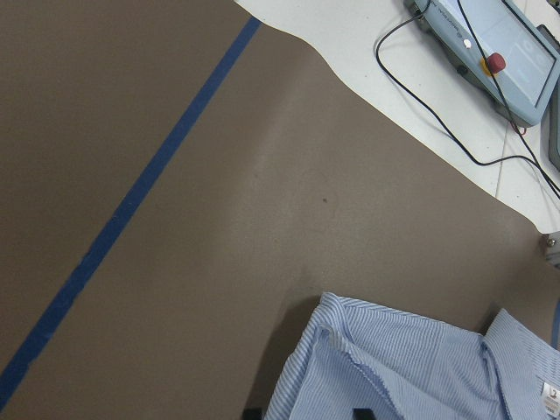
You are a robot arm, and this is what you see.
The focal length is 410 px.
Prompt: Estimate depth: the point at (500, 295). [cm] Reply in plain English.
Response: Close to 38.0 centimetres.

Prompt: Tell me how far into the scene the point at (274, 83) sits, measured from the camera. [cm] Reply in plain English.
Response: 33.5 centimetres from the camera.

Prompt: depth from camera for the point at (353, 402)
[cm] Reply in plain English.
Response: The camera is 28.3 centimetres from the point at (353, 402).

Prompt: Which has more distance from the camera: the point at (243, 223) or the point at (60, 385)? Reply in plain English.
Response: The point at (243, 223), I'd say.

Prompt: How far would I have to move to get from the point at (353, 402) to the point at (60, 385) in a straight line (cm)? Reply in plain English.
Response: It's about 18.5 centimetres.

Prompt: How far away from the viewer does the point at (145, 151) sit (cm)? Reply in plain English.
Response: Roughly 27.0 centimetres from the viewpoint.

